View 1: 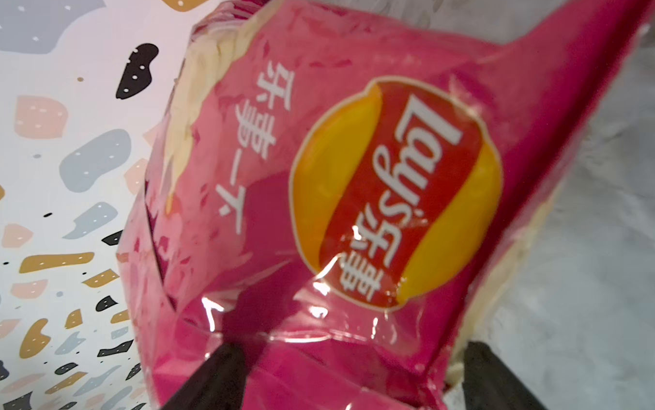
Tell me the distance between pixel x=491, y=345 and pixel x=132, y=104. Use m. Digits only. 0.266
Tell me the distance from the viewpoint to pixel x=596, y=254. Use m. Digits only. 0.108
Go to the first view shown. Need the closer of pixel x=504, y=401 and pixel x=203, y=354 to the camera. pixel x=504, y=401
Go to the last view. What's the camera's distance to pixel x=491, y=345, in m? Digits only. 0.149
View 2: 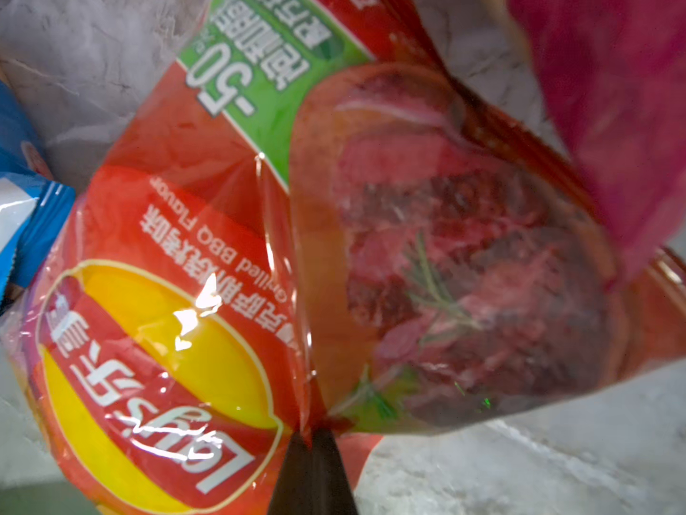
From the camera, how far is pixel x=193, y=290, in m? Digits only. 0.078
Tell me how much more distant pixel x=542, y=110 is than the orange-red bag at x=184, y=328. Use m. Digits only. 0.050
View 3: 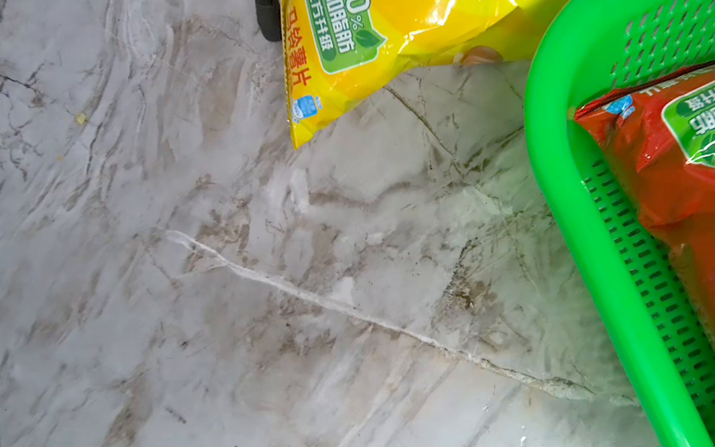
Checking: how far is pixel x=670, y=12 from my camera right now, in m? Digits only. 0.161
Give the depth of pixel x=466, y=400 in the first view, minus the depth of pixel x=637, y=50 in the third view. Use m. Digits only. -0.082
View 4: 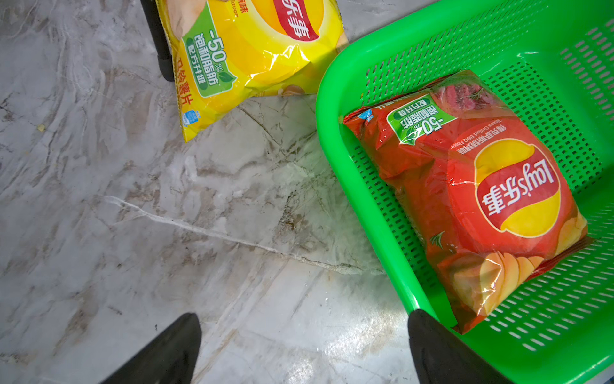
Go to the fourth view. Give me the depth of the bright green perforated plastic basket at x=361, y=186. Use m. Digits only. 0.151
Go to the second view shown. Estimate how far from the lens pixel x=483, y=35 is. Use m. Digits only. 0.134
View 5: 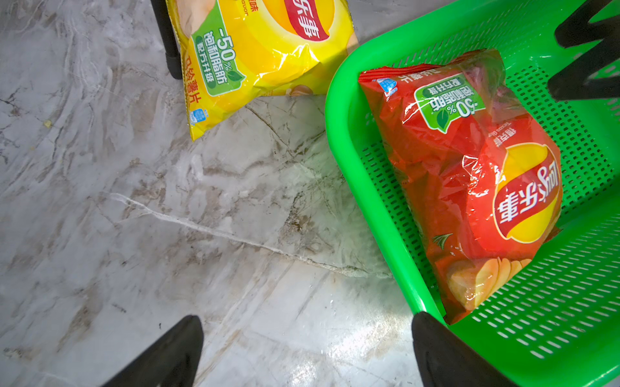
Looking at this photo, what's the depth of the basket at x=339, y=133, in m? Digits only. 0.159
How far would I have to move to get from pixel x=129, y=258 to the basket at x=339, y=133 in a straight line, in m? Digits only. 0.245
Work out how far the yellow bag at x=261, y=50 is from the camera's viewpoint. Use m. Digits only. 0.186
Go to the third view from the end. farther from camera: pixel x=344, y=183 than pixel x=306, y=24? yes
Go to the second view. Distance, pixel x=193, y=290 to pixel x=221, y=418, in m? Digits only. 0.034
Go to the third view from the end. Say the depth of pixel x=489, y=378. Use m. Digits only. 0.222
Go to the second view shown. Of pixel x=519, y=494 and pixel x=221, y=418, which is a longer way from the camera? pixel x=519, y=494
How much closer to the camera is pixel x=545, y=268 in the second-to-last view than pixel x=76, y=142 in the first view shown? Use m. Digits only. 0.051
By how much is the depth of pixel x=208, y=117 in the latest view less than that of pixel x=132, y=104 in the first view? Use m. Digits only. 0.038
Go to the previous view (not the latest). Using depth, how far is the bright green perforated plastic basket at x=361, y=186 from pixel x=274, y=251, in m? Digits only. 0.126
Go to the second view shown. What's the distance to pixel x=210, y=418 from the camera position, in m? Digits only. 0.084
